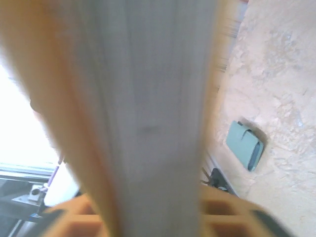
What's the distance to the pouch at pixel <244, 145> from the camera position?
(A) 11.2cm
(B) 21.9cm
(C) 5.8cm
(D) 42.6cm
(D)
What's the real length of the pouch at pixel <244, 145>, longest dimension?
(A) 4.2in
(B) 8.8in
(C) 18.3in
(A)
